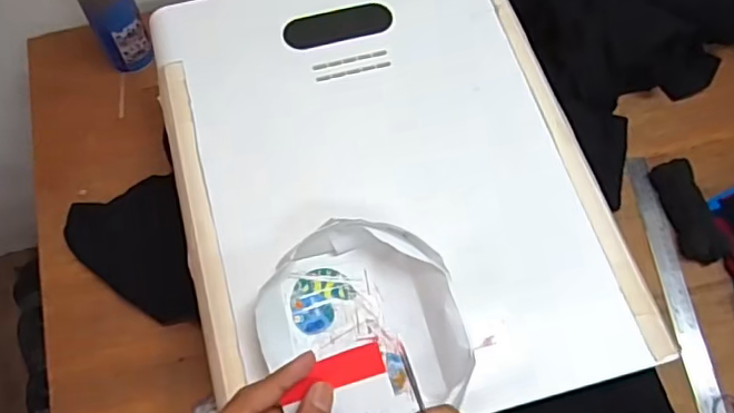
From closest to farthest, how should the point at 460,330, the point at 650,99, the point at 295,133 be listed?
the point at 460,330, the point at 295,133, the point at 650,99

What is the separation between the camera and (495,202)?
2.005 feet

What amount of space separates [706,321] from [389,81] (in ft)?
1.527

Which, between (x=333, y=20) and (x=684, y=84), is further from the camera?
(x=684, y=84)

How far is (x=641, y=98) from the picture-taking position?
2.837ft

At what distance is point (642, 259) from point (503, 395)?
13.07 inches

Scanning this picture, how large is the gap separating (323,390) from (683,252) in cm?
57.3

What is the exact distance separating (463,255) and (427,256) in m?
0.063

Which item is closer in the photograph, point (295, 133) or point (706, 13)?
point (295, 133)

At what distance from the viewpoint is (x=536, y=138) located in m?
0.634

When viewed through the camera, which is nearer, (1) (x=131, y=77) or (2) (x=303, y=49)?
(2) (x=303, y=49)

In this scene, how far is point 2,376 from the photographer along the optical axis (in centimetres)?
136.4

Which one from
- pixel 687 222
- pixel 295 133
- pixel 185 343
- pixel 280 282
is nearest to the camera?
pixel 280 282

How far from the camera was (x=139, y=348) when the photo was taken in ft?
2.245

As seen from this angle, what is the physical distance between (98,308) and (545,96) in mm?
546

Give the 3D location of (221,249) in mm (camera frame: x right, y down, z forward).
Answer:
(-137, 41, 576)

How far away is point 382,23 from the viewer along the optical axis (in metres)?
0.683

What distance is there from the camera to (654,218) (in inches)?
31.28

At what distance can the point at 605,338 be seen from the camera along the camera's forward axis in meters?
0.569

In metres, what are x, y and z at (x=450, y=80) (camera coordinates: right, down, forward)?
(0.088, -0.133, 0.656)

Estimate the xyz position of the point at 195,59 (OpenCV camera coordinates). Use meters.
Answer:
(-0.185, -0.158, 0.649)

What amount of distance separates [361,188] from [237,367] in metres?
0.206

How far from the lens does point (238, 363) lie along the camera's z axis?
54.0 centimetres
